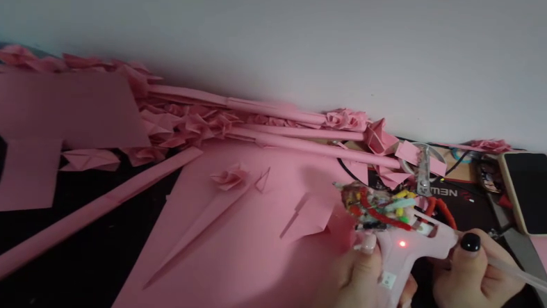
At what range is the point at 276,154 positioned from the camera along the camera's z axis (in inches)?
11.42

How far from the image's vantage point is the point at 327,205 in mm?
220

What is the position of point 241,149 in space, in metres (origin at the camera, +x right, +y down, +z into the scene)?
(-0.036, -0.007, 0.292)

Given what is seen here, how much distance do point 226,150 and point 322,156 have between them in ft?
0.388

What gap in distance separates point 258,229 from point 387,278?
13.8 cm

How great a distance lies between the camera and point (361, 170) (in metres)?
0.289

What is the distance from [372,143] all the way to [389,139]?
25 mm

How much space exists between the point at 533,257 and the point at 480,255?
23.1 centimetres

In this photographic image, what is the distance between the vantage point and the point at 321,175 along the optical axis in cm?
28.0

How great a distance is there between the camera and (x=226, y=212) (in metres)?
0.246

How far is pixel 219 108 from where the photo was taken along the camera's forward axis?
281 millimetres

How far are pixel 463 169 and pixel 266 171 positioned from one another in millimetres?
328

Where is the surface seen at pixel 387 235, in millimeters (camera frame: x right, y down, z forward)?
(87, 85, 149)

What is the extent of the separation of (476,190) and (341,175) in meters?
0.227

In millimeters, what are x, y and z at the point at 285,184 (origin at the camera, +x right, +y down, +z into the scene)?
(15, 48, 268)

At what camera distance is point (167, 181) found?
269mm

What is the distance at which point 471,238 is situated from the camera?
0.122 metres

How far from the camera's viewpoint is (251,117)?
1.029 ft
